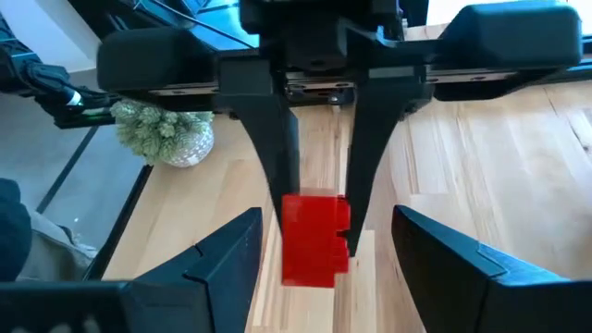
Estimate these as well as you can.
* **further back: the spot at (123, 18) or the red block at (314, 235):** the spot at (123, 18)
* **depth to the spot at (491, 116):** 0.407 meters
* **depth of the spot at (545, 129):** 0.377 meters
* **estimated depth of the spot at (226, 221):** 0.406 meters
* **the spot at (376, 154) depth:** 0.127 meters
